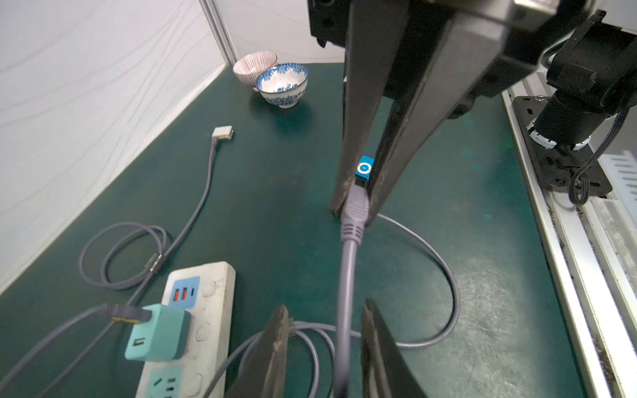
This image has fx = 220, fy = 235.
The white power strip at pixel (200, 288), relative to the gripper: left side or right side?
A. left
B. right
A.
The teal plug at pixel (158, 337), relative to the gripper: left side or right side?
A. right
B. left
B.
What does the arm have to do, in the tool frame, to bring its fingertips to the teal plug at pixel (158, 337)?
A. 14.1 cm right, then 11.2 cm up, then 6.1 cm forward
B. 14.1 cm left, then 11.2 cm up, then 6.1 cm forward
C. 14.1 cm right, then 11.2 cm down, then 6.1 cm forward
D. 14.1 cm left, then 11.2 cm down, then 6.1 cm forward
D.
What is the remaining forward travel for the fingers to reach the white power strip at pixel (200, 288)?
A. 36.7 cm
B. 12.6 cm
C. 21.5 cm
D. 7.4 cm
B.
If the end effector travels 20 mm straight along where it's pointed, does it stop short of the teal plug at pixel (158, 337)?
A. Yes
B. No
A.
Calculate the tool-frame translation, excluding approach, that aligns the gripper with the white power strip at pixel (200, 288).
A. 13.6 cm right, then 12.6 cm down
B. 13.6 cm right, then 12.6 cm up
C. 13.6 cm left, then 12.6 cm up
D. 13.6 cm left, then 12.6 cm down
D.
